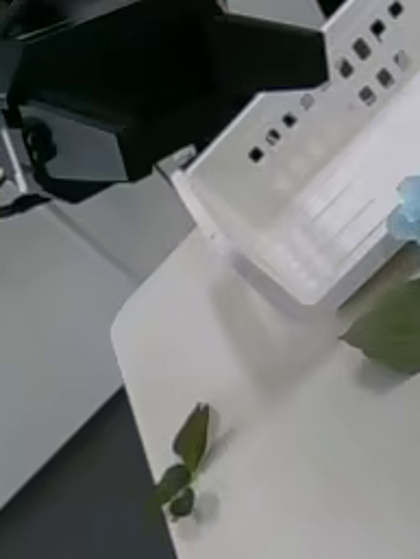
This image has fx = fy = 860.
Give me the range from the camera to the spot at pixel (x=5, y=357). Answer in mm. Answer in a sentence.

Along the camera's viewing axis, the spot at pixel (x=5, y=357) is 2723 mm out.

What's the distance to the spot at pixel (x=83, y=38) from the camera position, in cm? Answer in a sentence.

Looking through the camera, the spot at pixel (x=83, y=38) is about 36.1 cm away.

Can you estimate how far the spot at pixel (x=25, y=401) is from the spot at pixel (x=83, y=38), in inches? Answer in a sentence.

The spot at pixel (x=83, y=38) and the spot at pixel (x=25, y=401) are 100.2 in apart.

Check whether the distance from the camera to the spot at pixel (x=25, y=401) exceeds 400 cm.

no

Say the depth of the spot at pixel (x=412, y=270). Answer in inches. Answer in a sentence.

The spot at pixel (x=412, y=270) is at a depth of 28.6 in.

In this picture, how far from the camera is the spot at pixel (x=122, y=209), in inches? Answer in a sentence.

The spot at pixel (x=122, y=209) appears at a camera distance of 104.6 in.

